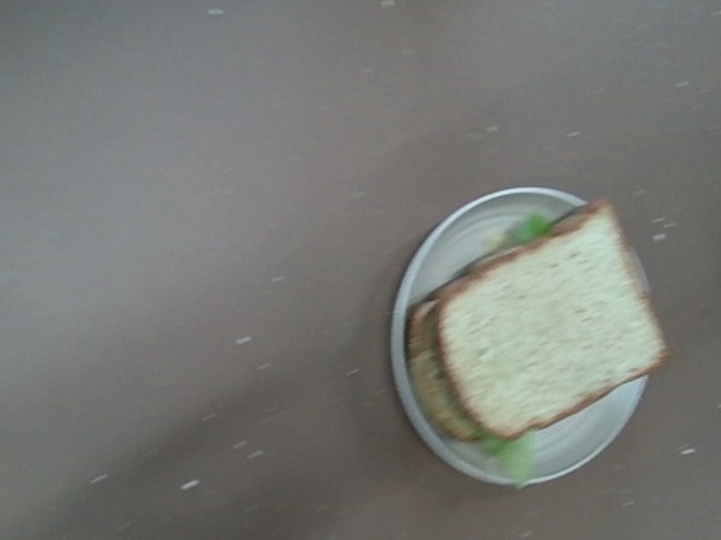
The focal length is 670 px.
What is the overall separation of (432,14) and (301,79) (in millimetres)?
104

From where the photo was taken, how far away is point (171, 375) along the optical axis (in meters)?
0.391

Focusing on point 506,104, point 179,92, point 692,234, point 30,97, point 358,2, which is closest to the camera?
point 30,97

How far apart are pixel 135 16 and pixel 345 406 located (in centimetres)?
26.8

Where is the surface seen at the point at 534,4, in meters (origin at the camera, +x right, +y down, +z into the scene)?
(0.122, -0.187, 0.484)

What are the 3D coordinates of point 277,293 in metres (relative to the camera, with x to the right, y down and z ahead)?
(-0.052, 0.015, 0.415)

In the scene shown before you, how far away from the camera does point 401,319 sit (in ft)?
1.403

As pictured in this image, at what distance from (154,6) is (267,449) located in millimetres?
274

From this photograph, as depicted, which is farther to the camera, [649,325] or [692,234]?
[692,234]

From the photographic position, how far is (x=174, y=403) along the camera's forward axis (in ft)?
1.282

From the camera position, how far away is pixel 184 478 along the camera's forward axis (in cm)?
39.1

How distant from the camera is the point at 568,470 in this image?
45.2 centimetres

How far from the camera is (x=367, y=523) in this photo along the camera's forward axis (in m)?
0.429

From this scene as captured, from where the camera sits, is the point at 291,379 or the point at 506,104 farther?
the point at 506,104

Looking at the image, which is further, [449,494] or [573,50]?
[573,50]

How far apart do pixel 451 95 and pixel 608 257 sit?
15.0cm

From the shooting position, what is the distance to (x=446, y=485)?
450 millimetres

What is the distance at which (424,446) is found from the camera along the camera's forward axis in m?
0.445

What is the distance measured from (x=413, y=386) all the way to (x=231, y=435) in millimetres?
119

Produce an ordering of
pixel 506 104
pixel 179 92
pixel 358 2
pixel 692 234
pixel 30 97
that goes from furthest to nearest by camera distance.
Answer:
1. pixel 692 234
2. pixel 506 104
3. pixel 358 2
4. pixel 179 92
5. pixel 30 97

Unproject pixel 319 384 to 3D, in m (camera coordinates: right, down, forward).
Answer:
(-0.026, 0.073, 0.422)

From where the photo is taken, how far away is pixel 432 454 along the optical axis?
44.7 centimetres

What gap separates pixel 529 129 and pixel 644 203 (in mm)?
112
